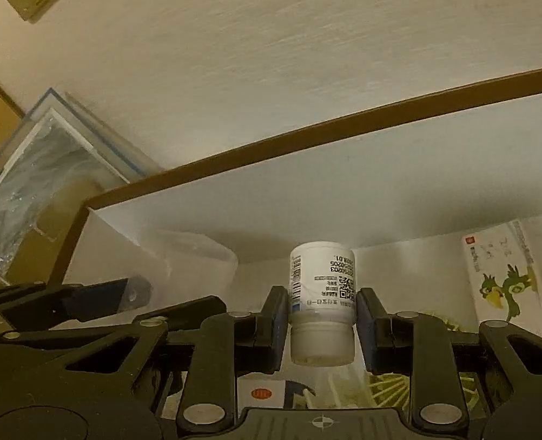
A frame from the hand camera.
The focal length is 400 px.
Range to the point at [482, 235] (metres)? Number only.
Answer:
0.211
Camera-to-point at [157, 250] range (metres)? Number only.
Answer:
0.340
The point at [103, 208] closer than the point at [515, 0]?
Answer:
no
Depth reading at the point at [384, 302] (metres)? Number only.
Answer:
0.251
